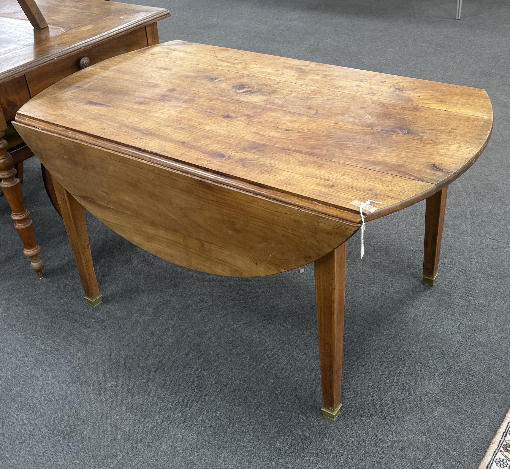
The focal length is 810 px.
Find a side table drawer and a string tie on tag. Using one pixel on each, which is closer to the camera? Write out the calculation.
Side table drawer: at (93, 53), depth ~ 315.2 cm
String tie on tag: at (363, 223), depth ~ 215.8 cm
Depths: 215.8 < 315.2
Closer to the camera: string tie on tag
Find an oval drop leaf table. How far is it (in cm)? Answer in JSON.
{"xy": [250, 162], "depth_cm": 236.7}
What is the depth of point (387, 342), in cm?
289.8
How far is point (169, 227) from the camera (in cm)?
260.0
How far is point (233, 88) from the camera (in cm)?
280.4
